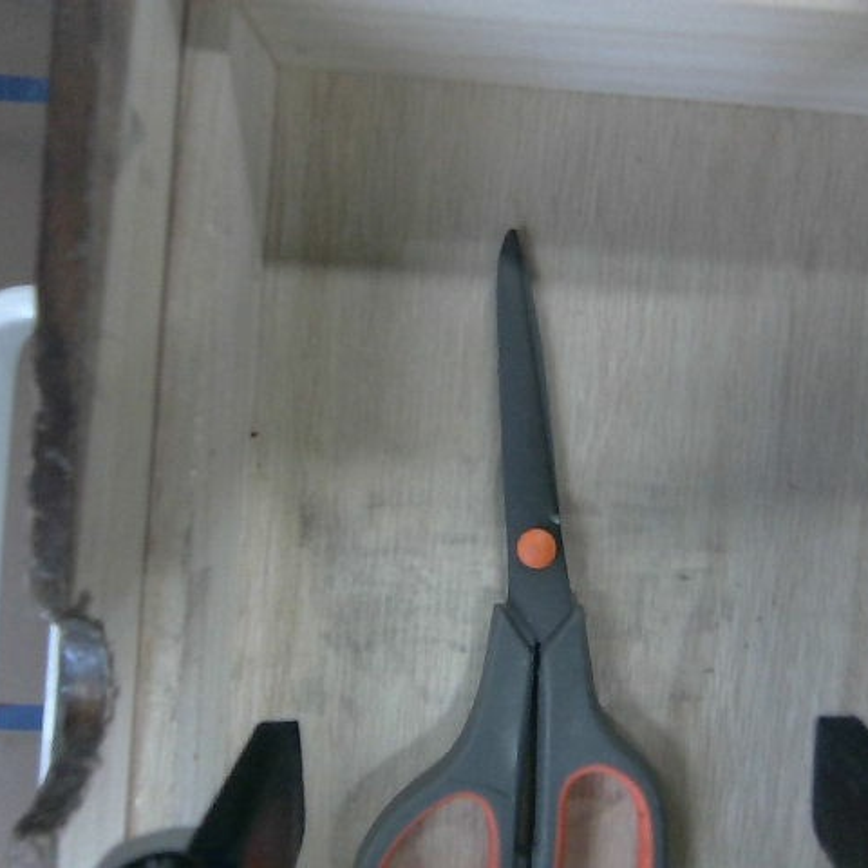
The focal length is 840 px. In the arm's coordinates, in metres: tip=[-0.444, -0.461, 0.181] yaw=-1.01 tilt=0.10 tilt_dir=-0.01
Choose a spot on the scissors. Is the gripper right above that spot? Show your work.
Scissors: at (537, 733)
Going straight down, the gripper lands at: (526, 658)
Error right in the image: about 0.003 m
Error up in the image: about -0.018 m
Image right, in the arm's axes = (cos(yaw), sin(yaw)) = (cos(-1.01), sin(-1.01)) = (0.532, -0.847)
Image up, in the arm's axes = (-sin(yaw), cos(yaw)) = (0.847, 0.532)
Move = error right * image right + error up * image up = 0.003 * (0.532, -0.847) + (-0.018) * (0.847, 0.532) = (-0.014, -0.012) m
New position = tip + move = (-0.444, -0.461) + (-0.014, -0.012) = (-0.458, -0.473) m
Length of the move = sqrt((-0.014)^2 + (-0.012)^2) = 0.018 m
Lined up (within 0.02 m)? 0.018 < 0.02, so yes
